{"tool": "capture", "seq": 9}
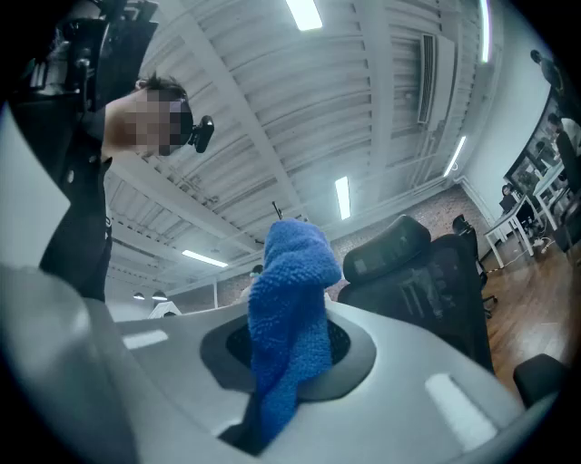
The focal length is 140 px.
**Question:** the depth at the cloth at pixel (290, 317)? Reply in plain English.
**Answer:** From the viewpoint of this photo, the cloth at pixel (290, 317) is 0.07 m away.

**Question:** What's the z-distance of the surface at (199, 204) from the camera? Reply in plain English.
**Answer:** From where the picture was taken, the surface at (199, 204) is about 2.05 m away.

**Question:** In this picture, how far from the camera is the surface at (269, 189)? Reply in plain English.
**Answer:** The camera is separated from the surface at (269, 189) by 2.21 m.

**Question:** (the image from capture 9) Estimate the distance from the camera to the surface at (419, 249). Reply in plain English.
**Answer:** The distance from the camera to the surface at (419, 249) comes out to 0.34 m.

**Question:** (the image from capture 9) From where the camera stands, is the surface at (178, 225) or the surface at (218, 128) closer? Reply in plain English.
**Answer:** Comparing the surface at (178, 225) and the surface at (218, 128), the smaller distance from the camera belongs to the surface at (218, 128).

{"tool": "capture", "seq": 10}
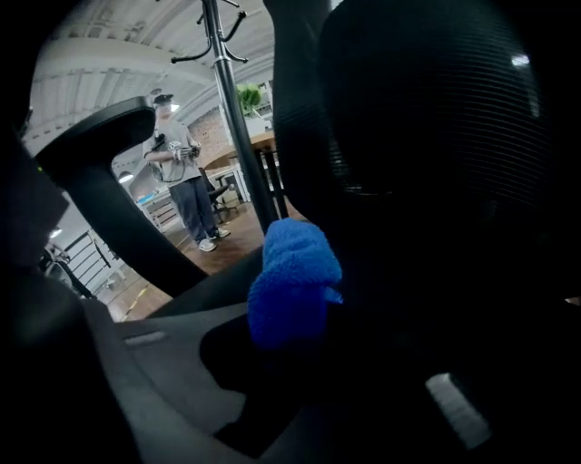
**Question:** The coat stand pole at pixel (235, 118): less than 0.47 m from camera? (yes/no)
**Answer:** Yes.

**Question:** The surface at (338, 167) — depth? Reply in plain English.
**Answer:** The surface at (338, 167) sits 0.11 m from the camera.

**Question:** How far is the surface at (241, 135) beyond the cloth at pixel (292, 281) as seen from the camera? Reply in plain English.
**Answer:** Along the optical axis, the surface at (241, 135) lies beyond the cloth at pixel (292, 281) by 0.24 m.

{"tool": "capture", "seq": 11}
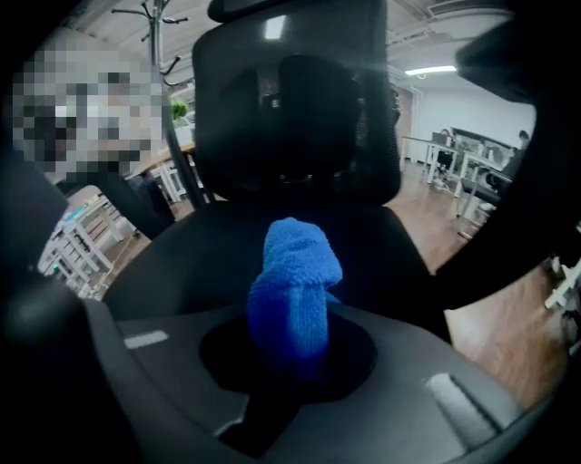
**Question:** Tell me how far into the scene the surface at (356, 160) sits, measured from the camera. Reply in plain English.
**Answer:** The range from the camera to the surface at (356, 160) is 0.23 m.

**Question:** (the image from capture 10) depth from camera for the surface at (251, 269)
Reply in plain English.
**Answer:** The distance from the camera to the surface at (251, 269) is 0.14 m.

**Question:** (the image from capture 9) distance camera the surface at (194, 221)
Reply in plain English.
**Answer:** In camera coordinates, the surface at (194, 221) has a depth of 2.00 m.

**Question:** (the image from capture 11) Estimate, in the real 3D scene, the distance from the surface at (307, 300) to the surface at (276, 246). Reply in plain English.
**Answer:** Straight-line distance, the surface at (307, 300) to the surface at (276, 246): 0.04 m.

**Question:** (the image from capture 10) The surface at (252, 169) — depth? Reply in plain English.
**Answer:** From the look of it, the surface at (252, 169) is 0.35 m from the camera.

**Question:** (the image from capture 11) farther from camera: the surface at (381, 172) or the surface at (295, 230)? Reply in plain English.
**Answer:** Of the surface at (381, 172) and the surface at (295, 230), the camera is farther from the surface at (381, 172).

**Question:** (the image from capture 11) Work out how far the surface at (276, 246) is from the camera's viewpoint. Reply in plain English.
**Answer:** The surface at (276, 246) lies at roughly 0.08 m from the camera.

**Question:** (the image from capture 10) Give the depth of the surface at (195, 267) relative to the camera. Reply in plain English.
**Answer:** The estimated depth of the surface at (195, 267) from the camera is 0.16 m.

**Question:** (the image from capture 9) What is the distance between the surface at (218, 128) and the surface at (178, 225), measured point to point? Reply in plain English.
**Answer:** The actual distance between the surface at (218, 128) and the surface at (178, 225) is close to 1.99 m.

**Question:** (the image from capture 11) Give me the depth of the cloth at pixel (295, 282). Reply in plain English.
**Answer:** The distance from the camera to the cloth at pixel (295, 282) comes out to 0.06 m.

